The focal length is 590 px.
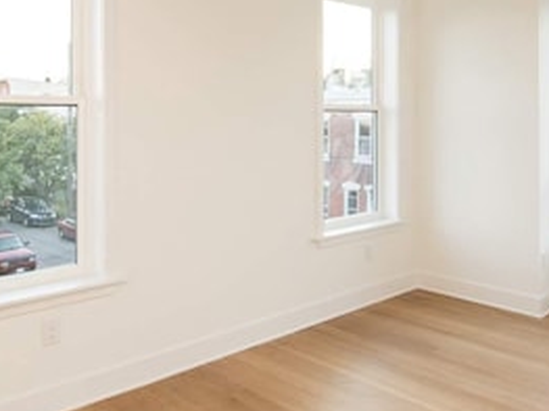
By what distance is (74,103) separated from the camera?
2.88m

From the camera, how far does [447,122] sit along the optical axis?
15.2ft

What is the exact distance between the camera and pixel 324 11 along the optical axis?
4073 mm

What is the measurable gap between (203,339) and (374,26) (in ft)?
8.84

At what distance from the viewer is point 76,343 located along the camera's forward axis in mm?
2977

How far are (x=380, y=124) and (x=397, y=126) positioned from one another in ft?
0.44

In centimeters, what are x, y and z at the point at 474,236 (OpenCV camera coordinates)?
(155, 22, 461)

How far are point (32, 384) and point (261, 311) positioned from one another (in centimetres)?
142

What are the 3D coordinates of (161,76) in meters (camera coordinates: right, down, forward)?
(-0.61, -0.71, 3.11)

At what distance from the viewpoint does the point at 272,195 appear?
12.4 ft

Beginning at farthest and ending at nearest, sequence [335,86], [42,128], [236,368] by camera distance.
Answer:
[335,86] > [236,368] > [42,128]

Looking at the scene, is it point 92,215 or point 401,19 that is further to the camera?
point 401,19

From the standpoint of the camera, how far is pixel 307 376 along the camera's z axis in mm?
3347

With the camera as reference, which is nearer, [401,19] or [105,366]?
[105,366]

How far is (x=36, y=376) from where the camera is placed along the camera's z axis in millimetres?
2864

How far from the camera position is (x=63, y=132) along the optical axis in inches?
115

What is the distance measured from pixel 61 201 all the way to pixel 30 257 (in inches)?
11.9

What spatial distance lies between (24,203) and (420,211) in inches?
126

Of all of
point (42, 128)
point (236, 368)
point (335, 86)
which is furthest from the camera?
point (335, 86)

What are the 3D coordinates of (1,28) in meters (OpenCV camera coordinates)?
(-1.28, -0.83, 2.67)

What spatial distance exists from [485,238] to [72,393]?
10.1ft

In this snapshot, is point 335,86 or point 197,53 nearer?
point 197,53

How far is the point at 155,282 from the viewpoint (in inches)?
128
